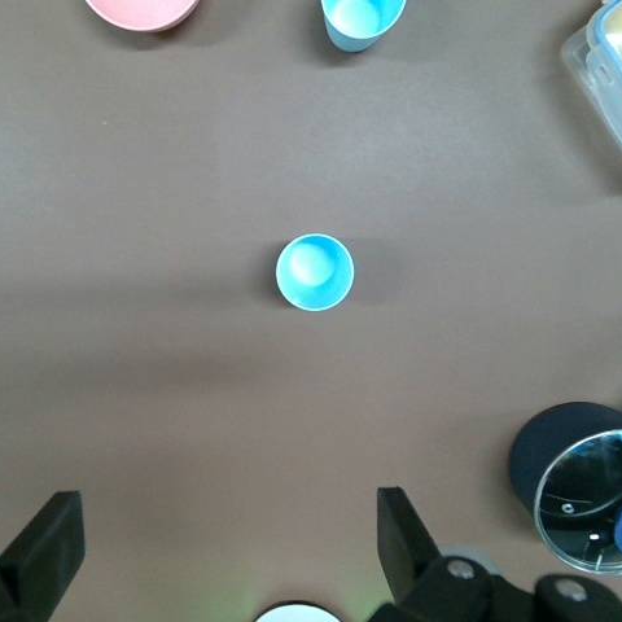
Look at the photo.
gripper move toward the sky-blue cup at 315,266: 2.8 inches to the right, 2.6 inches up, 15.8 inches forward
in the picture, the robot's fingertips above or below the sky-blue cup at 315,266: below
